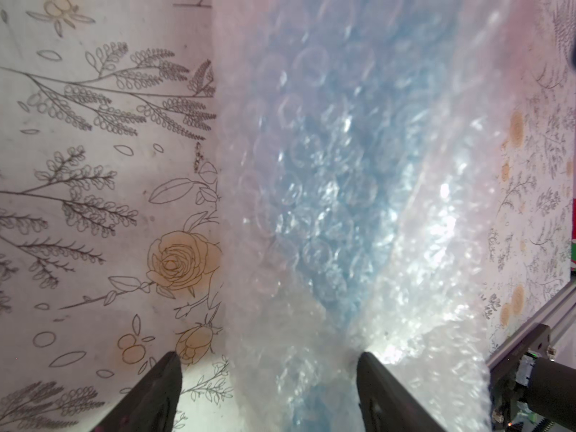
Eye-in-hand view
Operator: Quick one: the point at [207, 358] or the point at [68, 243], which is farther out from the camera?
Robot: the point at [207, 358]
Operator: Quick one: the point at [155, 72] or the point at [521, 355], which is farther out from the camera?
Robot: the point at [521, 355]
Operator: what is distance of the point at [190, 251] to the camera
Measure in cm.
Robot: about 11.1 centimetres
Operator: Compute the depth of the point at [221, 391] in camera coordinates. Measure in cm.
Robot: about 11.9 centimetres
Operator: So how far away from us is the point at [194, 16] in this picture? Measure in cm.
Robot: about 10.9 centimetres
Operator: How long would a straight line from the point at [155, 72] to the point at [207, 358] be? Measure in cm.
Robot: about 12.5 centimetres
